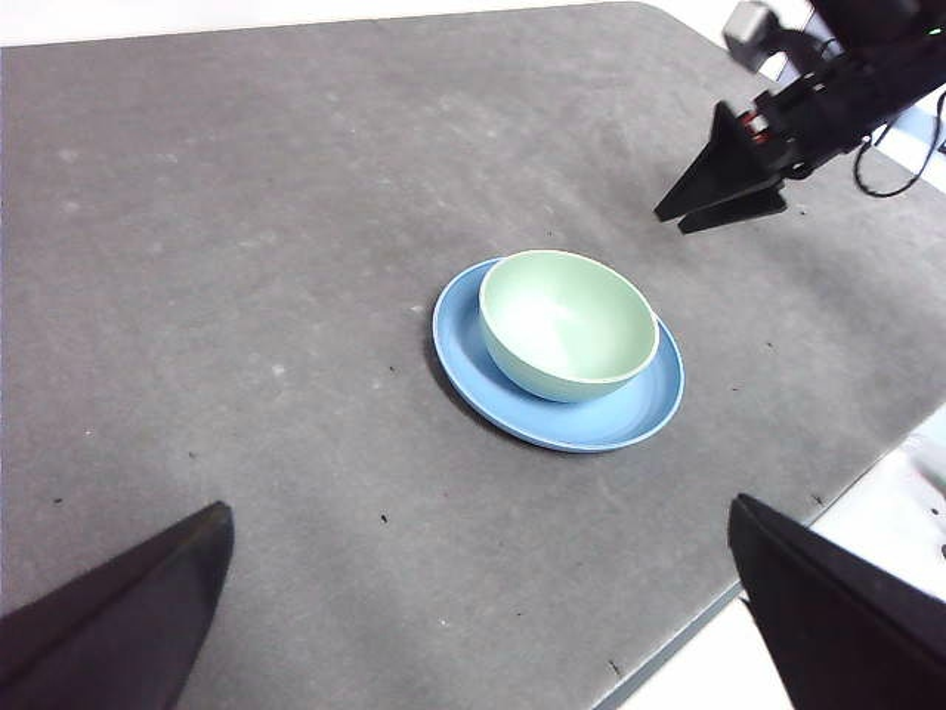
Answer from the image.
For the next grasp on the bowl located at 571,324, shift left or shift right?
right
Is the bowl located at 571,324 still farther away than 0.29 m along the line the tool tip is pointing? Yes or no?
Yes.
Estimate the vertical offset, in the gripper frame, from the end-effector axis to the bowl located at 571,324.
Down 0.097 m.
